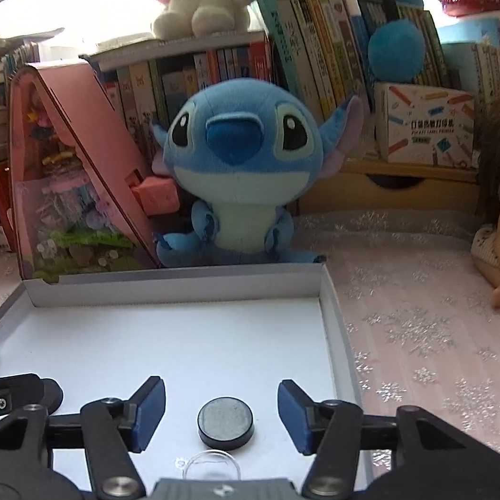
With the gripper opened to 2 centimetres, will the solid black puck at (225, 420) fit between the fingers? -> No.
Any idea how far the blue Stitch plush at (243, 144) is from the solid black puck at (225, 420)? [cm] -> My estimate is 20.6 centimetres.
